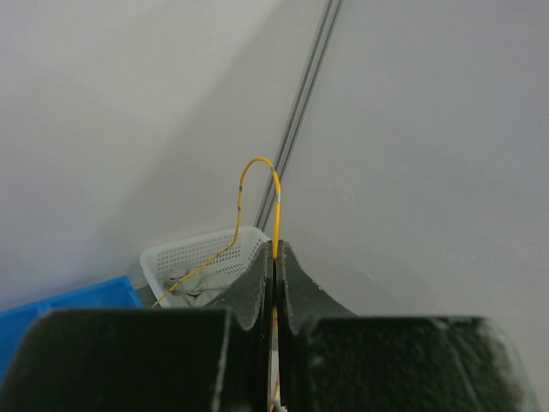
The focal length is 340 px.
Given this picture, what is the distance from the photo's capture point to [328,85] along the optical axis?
819mm

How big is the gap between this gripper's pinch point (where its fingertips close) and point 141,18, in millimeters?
526

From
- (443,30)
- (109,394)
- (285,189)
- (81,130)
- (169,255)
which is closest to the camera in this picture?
(109,394)

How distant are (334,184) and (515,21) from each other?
1.554 feet

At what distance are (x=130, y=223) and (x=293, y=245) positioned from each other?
474mm

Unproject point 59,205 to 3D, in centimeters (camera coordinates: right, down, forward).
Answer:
(-39.0, -0.3, 59.1)

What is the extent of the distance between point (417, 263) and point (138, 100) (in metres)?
0.67

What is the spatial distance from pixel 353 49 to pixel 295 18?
0.484 feet

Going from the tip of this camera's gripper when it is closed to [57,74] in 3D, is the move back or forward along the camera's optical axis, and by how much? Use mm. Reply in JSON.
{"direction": "forward", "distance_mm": 332}

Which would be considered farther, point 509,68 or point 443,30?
point 443,30

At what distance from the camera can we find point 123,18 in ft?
1.64

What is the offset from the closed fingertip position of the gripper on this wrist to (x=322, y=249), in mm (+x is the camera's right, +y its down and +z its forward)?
(124, 99, 792)

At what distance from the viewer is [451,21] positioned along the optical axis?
61.8cm

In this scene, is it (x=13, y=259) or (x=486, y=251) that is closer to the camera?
(x=13, y=259)

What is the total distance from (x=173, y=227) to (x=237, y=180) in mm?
202

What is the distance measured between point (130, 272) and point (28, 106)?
0.45 m

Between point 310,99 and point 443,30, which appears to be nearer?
point 443,30

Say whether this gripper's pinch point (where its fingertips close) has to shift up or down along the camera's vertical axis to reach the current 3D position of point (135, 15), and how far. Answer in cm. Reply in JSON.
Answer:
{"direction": "up", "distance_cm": 31.2}

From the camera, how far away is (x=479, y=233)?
662mm

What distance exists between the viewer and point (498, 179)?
621 millimetres

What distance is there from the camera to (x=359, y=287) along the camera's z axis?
2.898ft

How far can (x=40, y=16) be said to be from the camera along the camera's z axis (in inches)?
17.08

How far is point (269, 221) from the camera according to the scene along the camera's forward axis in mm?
1064

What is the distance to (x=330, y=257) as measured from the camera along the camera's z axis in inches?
36.64

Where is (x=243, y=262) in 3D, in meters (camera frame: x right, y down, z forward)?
(-0.107, 0.163, 0.999)

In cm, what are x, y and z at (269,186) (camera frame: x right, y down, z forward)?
(-2.8, -6.1, 100.1)

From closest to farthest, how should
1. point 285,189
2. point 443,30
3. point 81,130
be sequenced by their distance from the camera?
point 81,130 < point 443,30 < point 285,189
